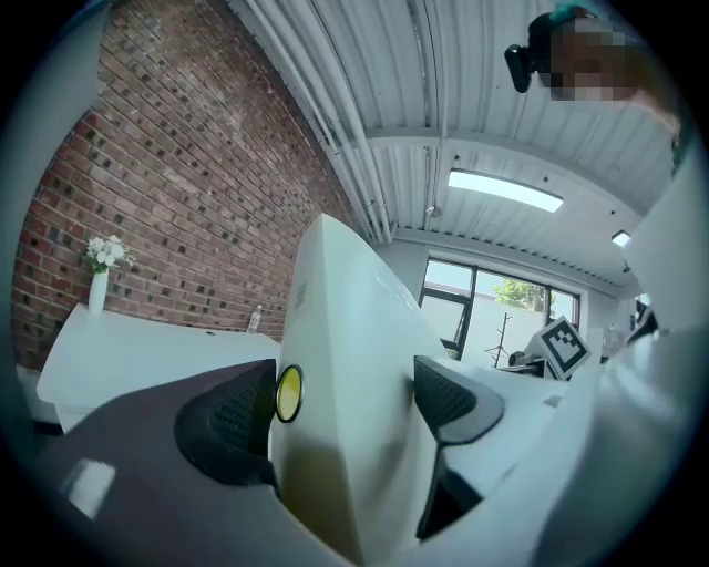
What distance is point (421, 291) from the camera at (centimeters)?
272.4 centimeters

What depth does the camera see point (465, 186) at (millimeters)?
1279 millimeters

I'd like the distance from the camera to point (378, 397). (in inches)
3.5 inches

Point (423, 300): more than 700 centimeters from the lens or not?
no

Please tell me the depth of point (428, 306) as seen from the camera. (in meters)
2.830 meters

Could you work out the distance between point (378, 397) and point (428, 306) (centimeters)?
308.4 centimeters

